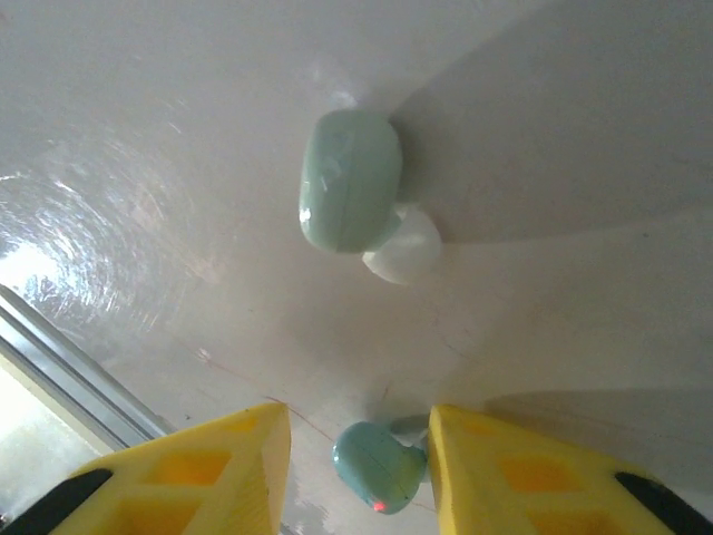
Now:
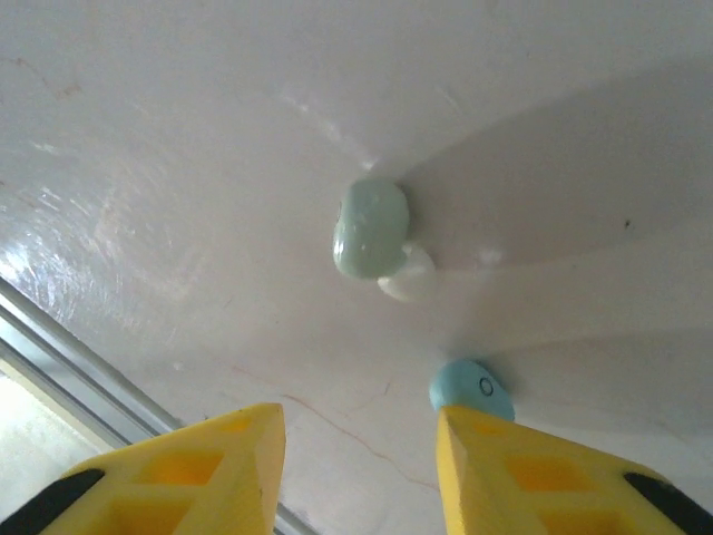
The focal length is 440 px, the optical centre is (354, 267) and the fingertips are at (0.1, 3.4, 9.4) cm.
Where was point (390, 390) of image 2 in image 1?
[389, 396]
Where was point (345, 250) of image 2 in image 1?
[313, 213]
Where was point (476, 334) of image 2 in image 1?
[495, 330]
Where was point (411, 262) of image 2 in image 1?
[406, 230]
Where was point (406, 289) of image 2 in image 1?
[398, 267]
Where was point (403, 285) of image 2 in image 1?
[394, 262]
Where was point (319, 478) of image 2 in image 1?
[312, 492]
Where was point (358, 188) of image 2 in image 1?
[326, 123]
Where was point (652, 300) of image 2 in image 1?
out of view
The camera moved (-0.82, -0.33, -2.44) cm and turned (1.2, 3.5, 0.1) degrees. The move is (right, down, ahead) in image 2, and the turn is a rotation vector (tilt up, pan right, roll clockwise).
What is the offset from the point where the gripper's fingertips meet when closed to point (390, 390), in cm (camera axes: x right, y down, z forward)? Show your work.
In image 1: (389, 396)
Lens distortion: small
Without the rotation = (389, 396) rotated by (-1.2, -3.5, -0.1) degrees = (362, 406)
Disparity in x = 362 − 390 = -28 px
Pixels from centre = 362 − 354 = 8 px
Depth = (focal length × move right − pixels from centre × move ahead) ÷ disparity = (440 × (-0.82) − 8 × (-2.44)) ÷ (-28) = (-360.8 − (-19.52)) ÷ (-28) = -341.28 ÷ (-28) = 12.2 cm
Right of the camera = (x − centre x) × depth ÷ focal length = (390 − 354) × 12.2 ÷ 440 = 1.0 cm
Down from the camera = (y − centre y) × depth ÷ focal length = (390 − 267) × 12.2 ÷ 440 = 3.4 cm
From the fingertips = (right, down, depth) − fingertips = (1.0, 3.4, 12.2) − (0.1, 3.4, 9.4) = (0.9, 0.0, 2.8) cm
Would the fingertips close on that exact spot? no
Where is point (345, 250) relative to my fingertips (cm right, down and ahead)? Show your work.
In image 1: (313, 213)
Lens distortion: small
Without the rotation = (313, 213) rotated by (-1.2, -3.5, -0.1) degrees = (286, 222)
Disparity in x = 286 − 345 = -59 px
Pixels from centre = 286 − 354 = -68 px
Depth = (focal length × move right − pixels from centre × move ahead) ÷ disparity = (440 × (-0.82) − (-68) × (-2.44)) ÷ (-59) = (-360.8 − 165.92) ÷ (-59) = -526.72 ÷ (-59) = 8.9 cm
Right of the camera = (x − centre x) × depth ÷ focal length = (345 − 354) × 8.9 ÷ 440 = -0.2 cm
Down from the camera = (y − centre y) × depth ÷ focal length = (250 − 267) × 8.9 ÷ 440 = -0.3 cm
From the fingertips = (right, down, depth) − fingertips = (-0.2, -0.3, 8.9) − (0.1, 3.4, 9.4) = (-0.3, -3.7, -0.5) cm
Would the fingertips close on that exact spot? no
